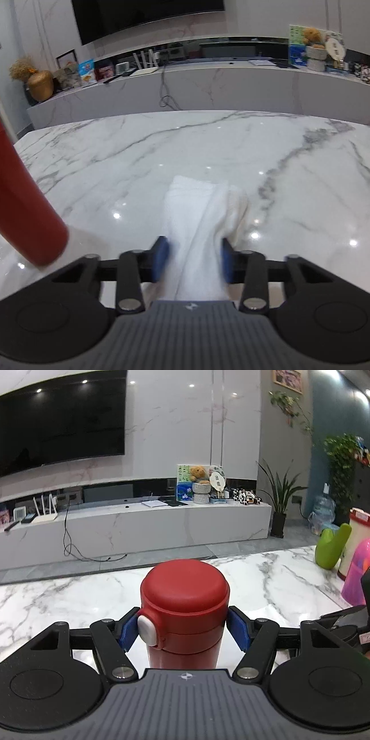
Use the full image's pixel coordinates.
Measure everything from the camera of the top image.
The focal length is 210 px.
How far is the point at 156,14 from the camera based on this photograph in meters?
1.138

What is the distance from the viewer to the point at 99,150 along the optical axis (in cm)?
34.4

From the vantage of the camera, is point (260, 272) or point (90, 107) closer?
point (260, 272)

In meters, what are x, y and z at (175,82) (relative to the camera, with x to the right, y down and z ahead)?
(-0.064, -0.680, 1.309)

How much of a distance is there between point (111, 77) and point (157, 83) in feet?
1.837

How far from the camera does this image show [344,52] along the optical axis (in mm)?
904

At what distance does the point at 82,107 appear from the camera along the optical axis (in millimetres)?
1658

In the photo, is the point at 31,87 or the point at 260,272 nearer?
the point at 260,272

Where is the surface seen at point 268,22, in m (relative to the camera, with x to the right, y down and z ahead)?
(0.546, -1.101, 1.041)

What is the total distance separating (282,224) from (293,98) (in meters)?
1.262

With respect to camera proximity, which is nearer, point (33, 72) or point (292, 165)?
point (292, 165)

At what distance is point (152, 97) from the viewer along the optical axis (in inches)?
56.15

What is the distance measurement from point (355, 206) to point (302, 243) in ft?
0.275

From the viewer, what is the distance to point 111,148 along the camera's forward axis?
340mm

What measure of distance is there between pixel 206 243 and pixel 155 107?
1.500m

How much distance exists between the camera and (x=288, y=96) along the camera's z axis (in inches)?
44.79

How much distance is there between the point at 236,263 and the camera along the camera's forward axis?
0.091m
